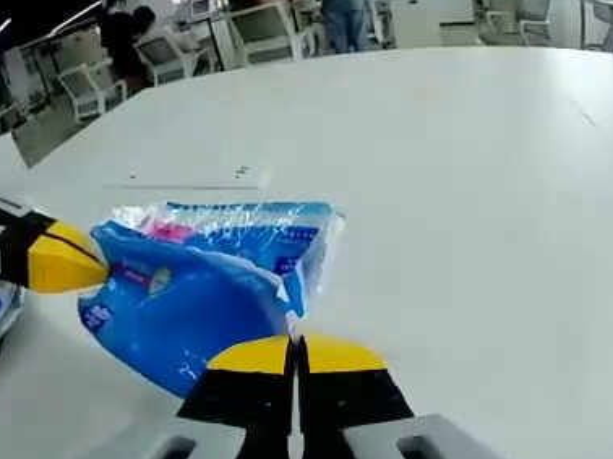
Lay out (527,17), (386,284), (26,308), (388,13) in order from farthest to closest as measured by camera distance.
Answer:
(388,13), (527,17), (26,308), (386,284)

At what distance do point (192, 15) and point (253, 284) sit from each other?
377.5 cm

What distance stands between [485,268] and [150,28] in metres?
2.979

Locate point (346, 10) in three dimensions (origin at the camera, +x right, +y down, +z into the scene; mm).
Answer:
(322, -1615, 2169)

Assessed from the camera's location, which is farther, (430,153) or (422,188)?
(430,153)

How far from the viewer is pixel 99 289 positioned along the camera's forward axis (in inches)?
6.28

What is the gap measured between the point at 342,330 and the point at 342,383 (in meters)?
0.143

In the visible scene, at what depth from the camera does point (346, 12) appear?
2.176 m

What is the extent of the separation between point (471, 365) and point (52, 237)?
0.252 metres

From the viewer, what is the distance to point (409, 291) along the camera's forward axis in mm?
236

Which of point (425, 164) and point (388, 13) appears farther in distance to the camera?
point (388, 13)

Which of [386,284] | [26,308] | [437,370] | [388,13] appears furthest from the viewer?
[388,13]

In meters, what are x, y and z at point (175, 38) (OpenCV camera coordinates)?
(-1.071, -1.549, 2.345)

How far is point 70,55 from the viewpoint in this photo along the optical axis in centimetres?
401.7

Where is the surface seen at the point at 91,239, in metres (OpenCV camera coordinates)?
(-0.122, 0.009, 0.169)

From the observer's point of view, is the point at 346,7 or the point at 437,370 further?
the point at 346,7

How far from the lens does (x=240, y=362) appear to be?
0.094 metres

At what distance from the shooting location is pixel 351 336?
220 millimetres

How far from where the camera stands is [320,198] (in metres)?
0.343

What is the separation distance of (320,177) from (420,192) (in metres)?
0.113

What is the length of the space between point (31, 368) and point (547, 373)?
40.1 centimetres

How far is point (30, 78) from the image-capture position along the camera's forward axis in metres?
3.678

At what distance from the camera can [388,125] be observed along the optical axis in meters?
0.439
